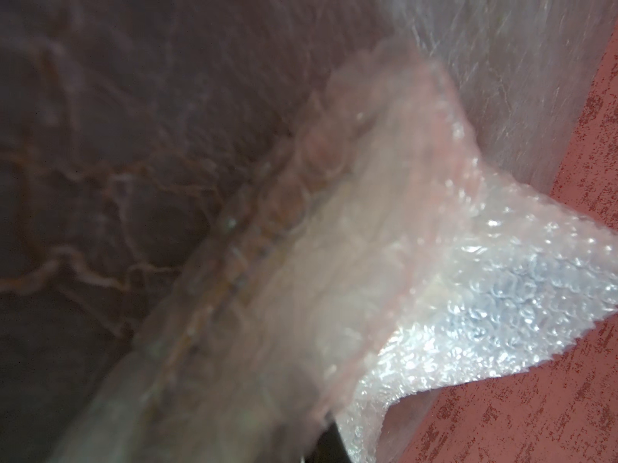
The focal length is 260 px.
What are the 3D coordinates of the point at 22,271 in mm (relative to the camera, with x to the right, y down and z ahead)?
(-45, 6, 40)

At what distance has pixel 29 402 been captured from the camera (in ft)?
0.157

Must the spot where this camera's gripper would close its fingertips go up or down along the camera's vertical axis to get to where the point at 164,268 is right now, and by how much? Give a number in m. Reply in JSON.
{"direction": "up", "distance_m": 0.042}

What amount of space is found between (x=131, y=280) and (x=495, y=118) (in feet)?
0.593

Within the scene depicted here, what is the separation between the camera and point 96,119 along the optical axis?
0.039 metres

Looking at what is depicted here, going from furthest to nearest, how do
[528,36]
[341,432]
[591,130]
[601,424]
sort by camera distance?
[601,424], [591,130], [528,36], [341,432]

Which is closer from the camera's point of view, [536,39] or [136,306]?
[136,306]

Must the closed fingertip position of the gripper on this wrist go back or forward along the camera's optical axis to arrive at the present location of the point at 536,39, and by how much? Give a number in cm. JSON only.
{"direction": "forward", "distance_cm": 5.7}

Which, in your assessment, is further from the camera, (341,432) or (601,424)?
(601,424)

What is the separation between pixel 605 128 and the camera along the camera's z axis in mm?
422

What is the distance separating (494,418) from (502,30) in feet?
2.766

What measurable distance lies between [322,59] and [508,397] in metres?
0.898

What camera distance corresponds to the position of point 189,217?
0.055 metres

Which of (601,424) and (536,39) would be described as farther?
(601,424)

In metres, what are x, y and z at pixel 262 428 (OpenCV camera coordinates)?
(-0.012, 0.049, 0.069)

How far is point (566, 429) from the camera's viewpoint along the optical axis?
0.606m

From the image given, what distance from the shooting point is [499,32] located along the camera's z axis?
0.391ft

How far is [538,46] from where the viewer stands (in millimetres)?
158

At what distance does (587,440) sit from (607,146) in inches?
23.35

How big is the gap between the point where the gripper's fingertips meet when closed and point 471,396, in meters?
0.824

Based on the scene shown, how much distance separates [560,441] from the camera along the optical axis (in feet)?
1.971

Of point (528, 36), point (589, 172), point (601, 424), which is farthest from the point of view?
point (601, 424)

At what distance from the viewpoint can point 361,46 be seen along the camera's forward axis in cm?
6.8

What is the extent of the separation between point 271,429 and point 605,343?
0.951m

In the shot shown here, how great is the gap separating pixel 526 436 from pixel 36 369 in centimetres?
91.6

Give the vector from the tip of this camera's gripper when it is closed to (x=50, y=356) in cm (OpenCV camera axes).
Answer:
(-4.6, -2.8, -4.9)

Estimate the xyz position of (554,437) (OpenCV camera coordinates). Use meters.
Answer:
(0.560, 0.441, 0.607)
